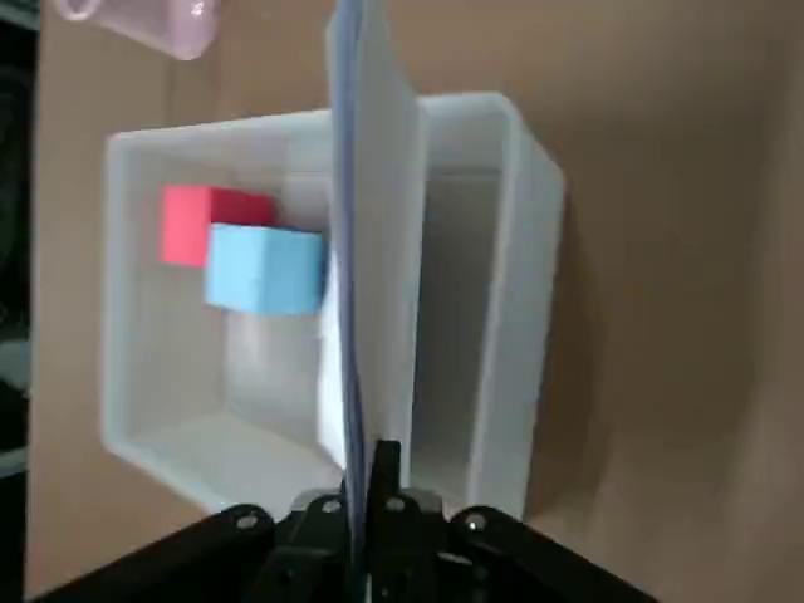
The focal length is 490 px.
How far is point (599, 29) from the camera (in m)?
0.264
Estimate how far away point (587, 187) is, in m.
0.272
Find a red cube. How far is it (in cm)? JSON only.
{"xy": [191, 207], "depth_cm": 37.4}
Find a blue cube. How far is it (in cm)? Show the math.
Position in the image: (264, 270)
Edge pixels: (206, 266), (321, 274)
Size in pixels = √((321 − 206)² + (274 − 266)²) = 115 px
True size ≈ 8.5 cm
Distance from the camera = focal length × true size / size in pixels = 490 × 8.5 / 115 = 36.2 cm
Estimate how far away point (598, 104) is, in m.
0.266
